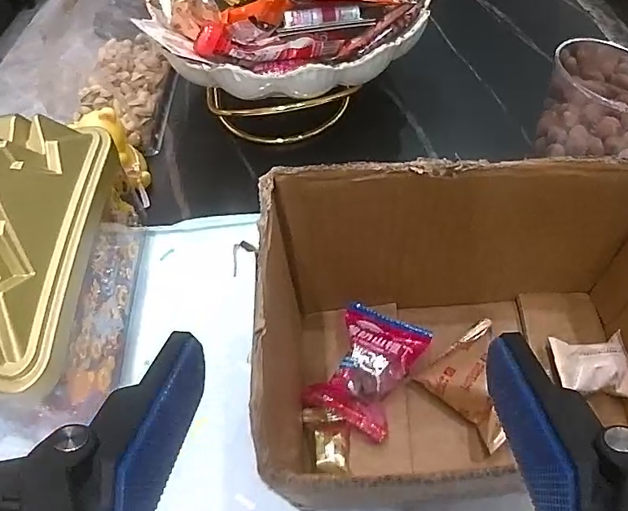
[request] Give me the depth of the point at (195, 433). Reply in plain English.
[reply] Measured from the camera, the point at (195, 433) is 12.7 inches away.
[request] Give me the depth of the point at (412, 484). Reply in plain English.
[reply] Measured from the camera, the point at (412, 484) is 6.5 inches away.
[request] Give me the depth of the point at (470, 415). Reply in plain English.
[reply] Measured from the camera, the point at (470, 415) is 11.7 inches away.
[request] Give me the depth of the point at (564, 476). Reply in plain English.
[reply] Measured from the camera, the point at (564, 476) is 2.8 inches away.
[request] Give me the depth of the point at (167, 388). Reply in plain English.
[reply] Measured from the camera, the point at (167, 388) is 3.9 inches away.
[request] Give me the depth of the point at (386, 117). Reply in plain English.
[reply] Measured from the camera, the point at (386, 117) is 19.0 inches away.
